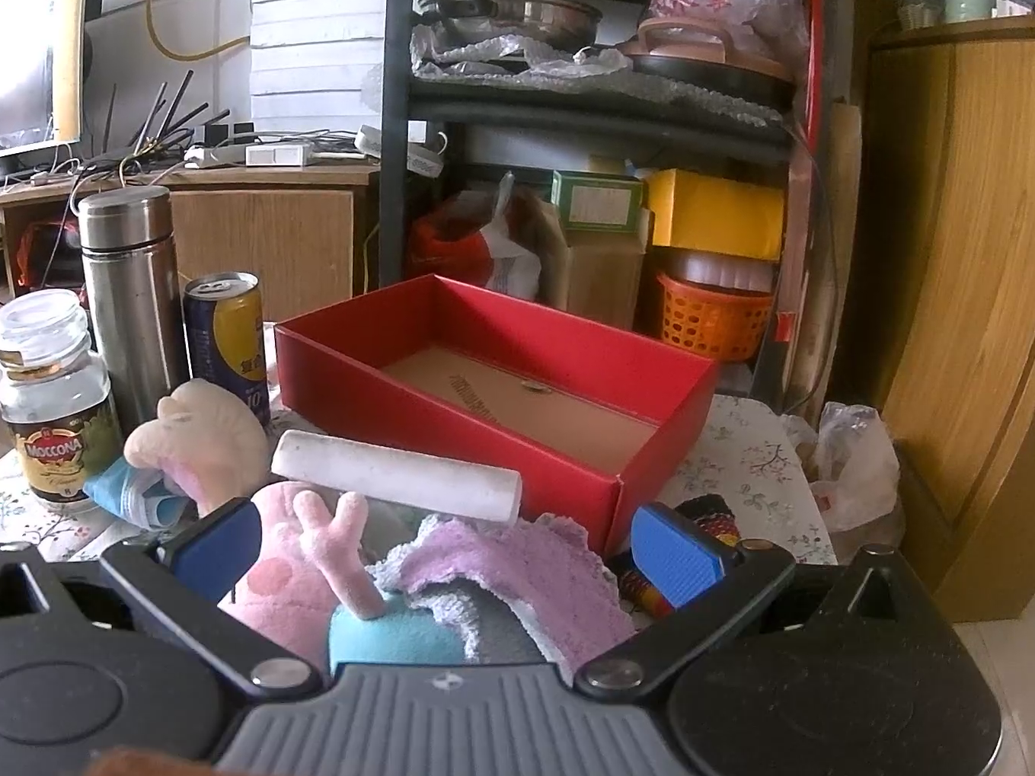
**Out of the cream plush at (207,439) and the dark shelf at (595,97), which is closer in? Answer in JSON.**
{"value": "cream plush"}

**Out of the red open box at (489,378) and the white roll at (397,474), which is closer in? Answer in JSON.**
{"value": "white roll"}

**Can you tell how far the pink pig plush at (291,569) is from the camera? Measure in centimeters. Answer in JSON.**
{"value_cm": 19.4}

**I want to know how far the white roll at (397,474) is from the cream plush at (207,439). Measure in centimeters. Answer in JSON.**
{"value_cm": 12.6}

